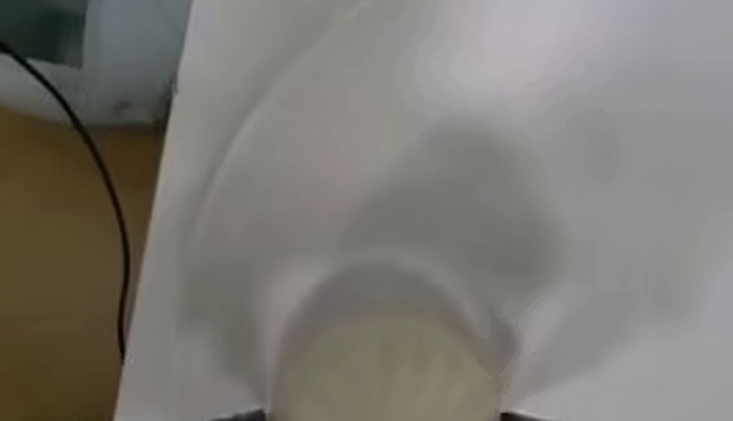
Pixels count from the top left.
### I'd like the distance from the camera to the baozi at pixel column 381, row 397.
Approx. 0.224m

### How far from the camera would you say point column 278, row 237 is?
Approx. 0.235m

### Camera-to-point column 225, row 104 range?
Approx. 0.257m

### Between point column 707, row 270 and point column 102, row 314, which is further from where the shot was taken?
Point column 102, row 314

